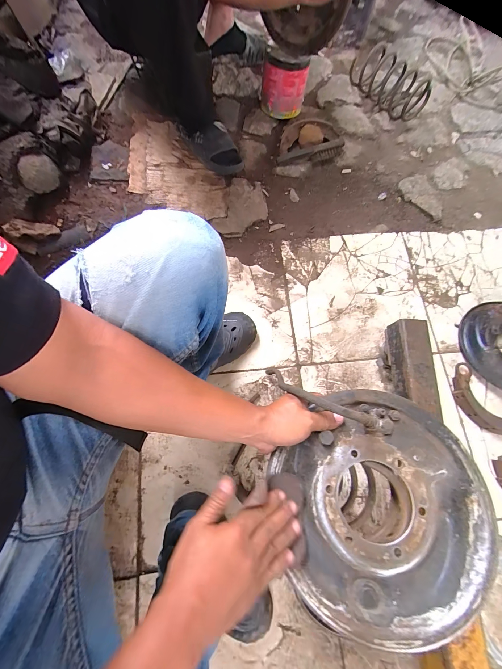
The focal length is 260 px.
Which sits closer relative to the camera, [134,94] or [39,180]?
[39,180]

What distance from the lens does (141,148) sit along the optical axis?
2.717 feet

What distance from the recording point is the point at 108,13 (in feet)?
1.762

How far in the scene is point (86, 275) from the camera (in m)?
0.248

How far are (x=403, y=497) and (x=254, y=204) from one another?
80.2 cm

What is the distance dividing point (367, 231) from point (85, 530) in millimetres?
941

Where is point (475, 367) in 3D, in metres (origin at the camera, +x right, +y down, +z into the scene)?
(0.596, 0.089, 0.695)

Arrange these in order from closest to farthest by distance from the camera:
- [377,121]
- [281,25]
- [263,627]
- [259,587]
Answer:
[259,587] → [263,627] → [281,25] → [377,121]

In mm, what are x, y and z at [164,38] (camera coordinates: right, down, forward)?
(-175, -600, 531)

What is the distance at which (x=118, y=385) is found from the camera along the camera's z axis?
247mm

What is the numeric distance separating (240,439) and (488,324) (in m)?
0.784

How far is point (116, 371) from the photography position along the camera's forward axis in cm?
24.5

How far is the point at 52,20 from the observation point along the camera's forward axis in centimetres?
90.5

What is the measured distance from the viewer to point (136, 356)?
258 mm

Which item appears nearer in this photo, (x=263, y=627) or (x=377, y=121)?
(x=263, y=627)

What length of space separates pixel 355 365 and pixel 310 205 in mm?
534

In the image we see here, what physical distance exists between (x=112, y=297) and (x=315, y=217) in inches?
30.12

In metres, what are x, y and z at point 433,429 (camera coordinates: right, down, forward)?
(0.244, 0.128, 0.350)

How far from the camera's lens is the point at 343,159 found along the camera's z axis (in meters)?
0.869

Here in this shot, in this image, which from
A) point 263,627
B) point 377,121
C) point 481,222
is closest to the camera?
point 263,627

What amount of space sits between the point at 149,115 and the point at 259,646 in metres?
1.437

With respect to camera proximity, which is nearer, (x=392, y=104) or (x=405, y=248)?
(x=405, y=248)

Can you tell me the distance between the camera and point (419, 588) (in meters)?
0.305
